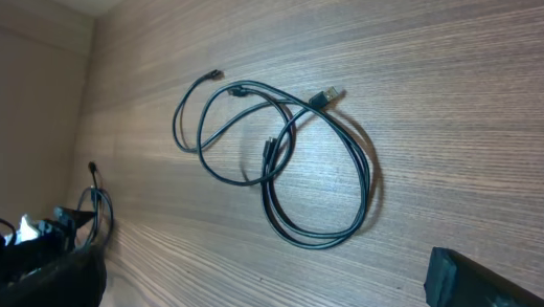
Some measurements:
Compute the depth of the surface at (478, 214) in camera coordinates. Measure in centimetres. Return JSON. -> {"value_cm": 27.5}
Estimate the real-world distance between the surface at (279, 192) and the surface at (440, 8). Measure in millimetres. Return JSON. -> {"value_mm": 258}
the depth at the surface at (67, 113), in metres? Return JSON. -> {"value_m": 0.890}
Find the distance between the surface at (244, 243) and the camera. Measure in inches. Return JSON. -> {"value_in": 17.5}
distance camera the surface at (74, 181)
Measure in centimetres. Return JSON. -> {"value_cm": 86.9}
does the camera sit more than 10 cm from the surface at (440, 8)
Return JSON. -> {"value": true}
